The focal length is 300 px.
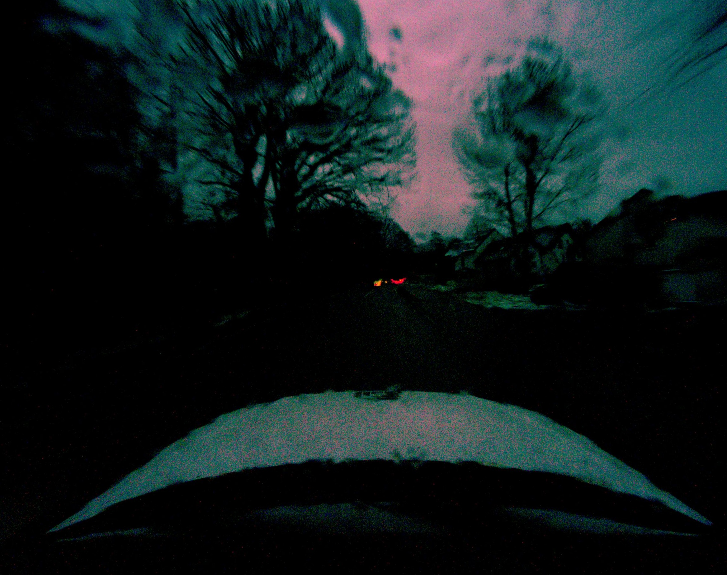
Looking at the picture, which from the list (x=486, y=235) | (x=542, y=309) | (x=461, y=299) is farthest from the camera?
(x=486, y=235)

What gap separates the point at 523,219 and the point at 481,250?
36.5 metres

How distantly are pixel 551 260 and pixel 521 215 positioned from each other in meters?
45.9

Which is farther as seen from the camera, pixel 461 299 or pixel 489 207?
pixel 489 207

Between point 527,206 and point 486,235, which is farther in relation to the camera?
point 486,235

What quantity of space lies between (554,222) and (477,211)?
22.2 feet

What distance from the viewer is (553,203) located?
22.3 metres

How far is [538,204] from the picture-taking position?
25407 mm

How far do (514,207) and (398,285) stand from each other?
5203 centimetres

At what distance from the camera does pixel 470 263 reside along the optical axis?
58125 millimetres

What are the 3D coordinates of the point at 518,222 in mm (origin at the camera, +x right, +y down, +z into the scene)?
(12573, -5142, 23582)

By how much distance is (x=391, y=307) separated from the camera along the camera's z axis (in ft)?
51.5

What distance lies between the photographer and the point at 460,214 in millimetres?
24663

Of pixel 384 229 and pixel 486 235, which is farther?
pixel 486 235

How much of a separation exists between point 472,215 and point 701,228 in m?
21.3

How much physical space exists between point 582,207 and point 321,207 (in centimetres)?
2077

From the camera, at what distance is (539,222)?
24.3 meters

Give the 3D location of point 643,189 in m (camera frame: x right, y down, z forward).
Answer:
(28.30, -9.67, 28.89)

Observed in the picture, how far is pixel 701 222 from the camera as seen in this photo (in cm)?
2569

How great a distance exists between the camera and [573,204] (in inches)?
878

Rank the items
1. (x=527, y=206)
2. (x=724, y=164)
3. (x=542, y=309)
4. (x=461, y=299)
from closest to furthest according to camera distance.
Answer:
(x=724, y=164), (x=542, y=309), (x=461, y=299), (x=527, y=206)

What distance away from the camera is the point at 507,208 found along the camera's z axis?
22.4m

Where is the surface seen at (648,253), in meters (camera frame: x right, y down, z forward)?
(28.74, -3.35, 29.02)
